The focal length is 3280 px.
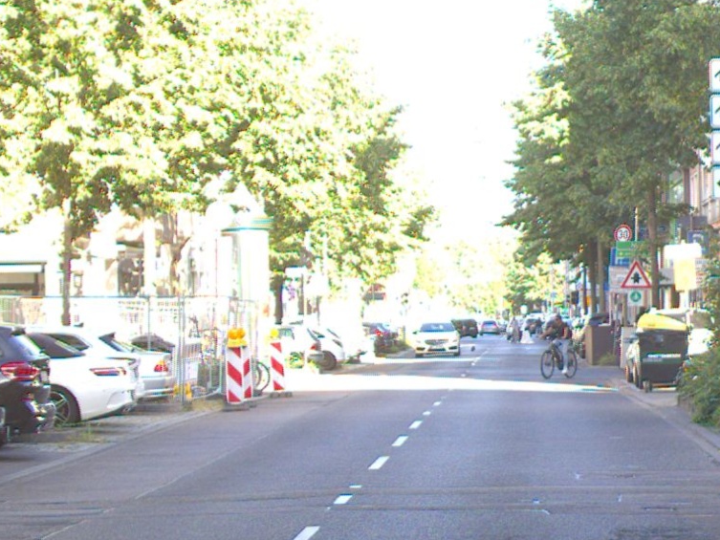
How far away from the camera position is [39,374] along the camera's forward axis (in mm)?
37513

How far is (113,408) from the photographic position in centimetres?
4576

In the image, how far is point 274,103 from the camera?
67929 mm

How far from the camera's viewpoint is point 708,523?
24332 millimetres

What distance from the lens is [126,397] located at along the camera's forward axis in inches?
1804
